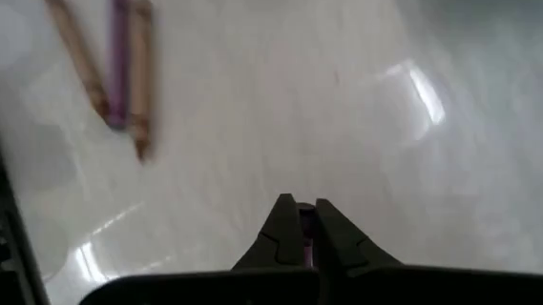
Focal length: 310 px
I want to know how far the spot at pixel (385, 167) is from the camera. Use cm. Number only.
14
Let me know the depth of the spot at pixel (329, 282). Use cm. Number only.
7
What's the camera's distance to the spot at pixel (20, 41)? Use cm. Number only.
19
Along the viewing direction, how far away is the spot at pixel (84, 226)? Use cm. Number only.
17
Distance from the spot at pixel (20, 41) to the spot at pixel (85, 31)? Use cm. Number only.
5
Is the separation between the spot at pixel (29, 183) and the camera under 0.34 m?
yep
